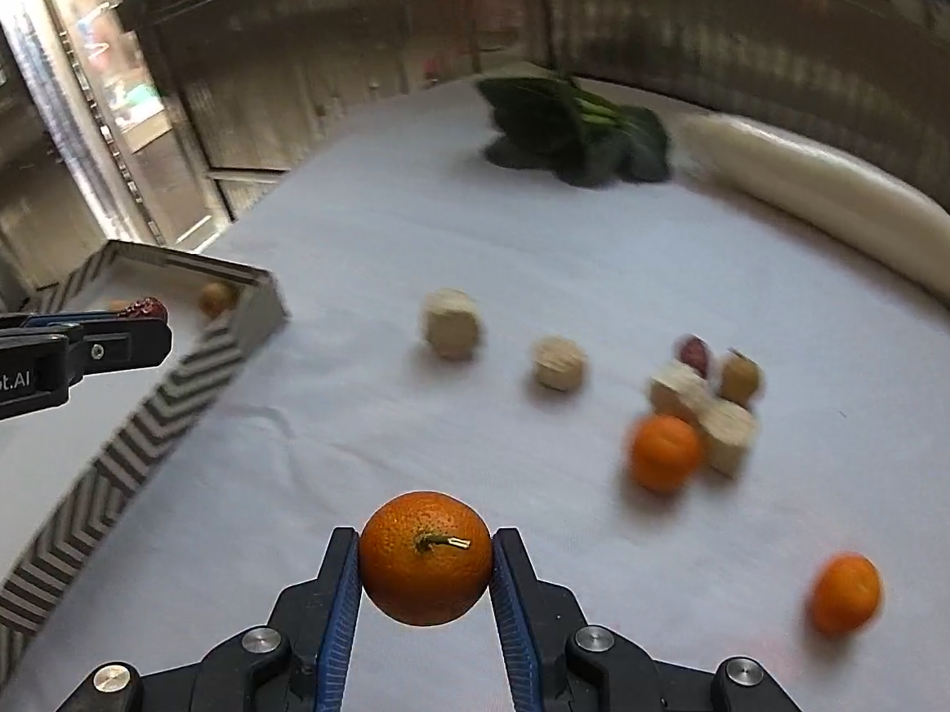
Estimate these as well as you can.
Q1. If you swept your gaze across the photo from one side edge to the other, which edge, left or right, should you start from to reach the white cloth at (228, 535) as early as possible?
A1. left

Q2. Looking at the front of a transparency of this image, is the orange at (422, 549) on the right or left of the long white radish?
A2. left

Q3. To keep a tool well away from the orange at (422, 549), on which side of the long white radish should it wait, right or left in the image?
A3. right

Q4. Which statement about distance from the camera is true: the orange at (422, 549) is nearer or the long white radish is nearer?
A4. the orange is nearer

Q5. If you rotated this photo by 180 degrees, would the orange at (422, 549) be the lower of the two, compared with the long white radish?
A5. no

